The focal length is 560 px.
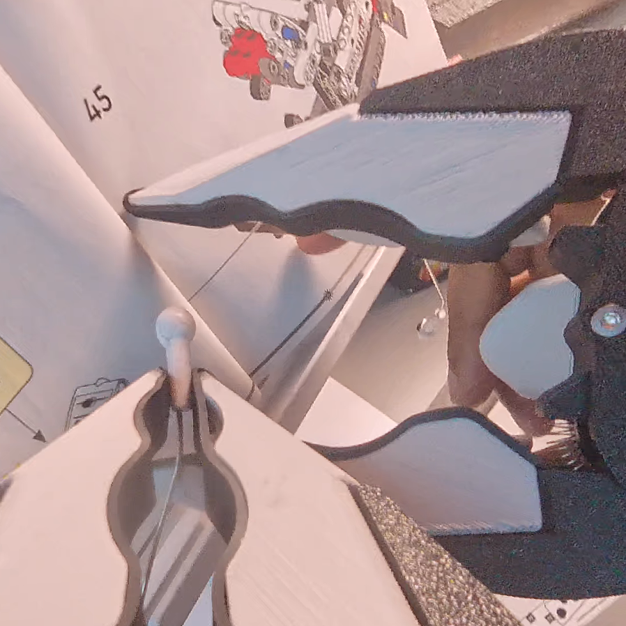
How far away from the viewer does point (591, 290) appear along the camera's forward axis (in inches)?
4.74

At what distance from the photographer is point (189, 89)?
0.566 feet

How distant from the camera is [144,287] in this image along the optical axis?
0.153m

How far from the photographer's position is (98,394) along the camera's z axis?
5.44 inches

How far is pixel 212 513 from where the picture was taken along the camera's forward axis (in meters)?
0.103

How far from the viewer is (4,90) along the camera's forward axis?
0.426 feet

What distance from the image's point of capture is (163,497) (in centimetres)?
14.2

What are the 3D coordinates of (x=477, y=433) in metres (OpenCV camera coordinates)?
(0.031, 0.026, 0.120)

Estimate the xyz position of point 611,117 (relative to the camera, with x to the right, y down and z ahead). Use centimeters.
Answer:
(5.0, -3.2, 12.5)

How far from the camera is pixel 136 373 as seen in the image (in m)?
0.148

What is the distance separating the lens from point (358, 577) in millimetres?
76
